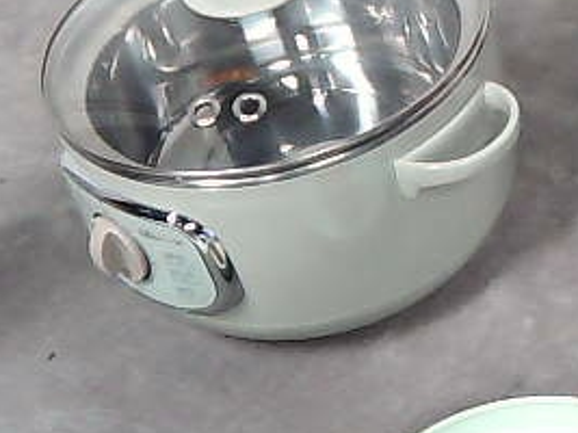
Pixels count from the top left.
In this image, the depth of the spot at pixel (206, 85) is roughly 61.3 cm.
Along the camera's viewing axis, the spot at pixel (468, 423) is 47.0 cm out.
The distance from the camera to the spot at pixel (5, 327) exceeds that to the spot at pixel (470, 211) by 12.2 cm.
